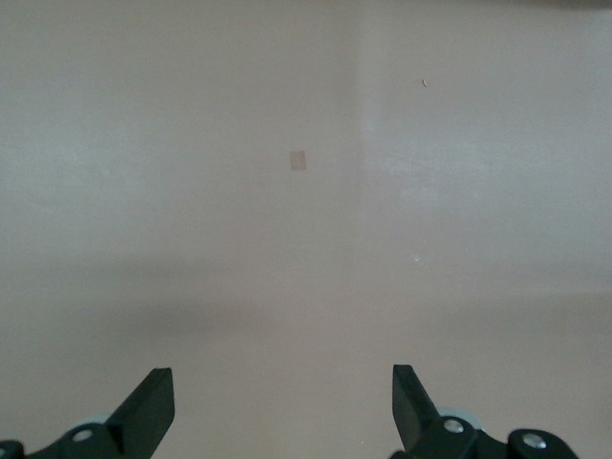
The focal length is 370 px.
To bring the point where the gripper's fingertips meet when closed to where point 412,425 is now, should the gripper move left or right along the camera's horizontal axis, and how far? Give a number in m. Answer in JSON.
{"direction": "right", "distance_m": 0.045}

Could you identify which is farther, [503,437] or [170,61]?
[503,437]

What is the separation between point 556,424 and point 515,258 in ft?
0.97

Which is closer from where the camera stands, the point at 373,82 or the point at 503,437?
the point at 373,82

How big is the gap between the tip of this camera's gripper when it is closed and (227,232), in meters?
0.43

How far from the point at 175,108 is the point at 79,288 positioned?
317 mm

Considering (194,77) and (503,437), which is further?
(503,437)

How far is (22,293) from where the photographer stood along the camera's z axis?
0.57 m

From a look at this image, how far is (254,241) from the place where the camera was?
580 mm

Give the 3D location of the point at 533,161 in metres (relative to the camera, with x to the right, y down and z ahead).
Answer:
(0.356, -0.115, 0.585)

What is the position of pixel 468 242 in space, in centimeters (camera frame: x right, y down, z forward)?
(25.5, 1.4, 59.2)

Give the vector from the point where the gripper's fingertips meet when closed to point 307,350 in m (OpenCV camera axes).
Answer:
(0.008, 0.126, 0.434)

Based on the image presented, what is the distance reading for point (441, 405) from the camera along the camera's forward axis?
613 mm

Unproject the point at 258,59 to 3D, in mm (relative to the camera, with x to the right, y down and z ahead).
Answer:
(-76, -262, 556)

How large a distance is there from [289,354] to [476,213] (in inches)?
14.78

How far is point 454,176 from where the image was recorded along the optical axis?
0.58 meters

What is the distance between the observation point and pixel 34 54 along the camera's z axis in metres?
0.55

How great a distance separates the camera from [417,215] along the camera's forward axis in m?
0.59

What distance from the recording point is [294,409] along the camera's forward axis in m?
0.61

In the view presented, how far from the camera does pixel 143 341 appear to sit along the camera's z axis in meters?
0.59

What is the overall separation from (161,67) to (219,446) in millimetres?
607

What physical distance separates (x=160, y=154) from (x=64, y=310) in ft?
0.95

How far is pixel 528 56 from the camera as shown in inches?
22.49

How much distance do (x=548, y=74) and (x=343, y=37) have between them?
0.33 meters

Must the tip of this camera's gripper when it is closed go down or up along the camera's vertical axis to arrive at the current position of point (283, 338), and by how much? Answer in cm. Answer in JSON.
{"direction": "down", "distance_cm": 10.7}
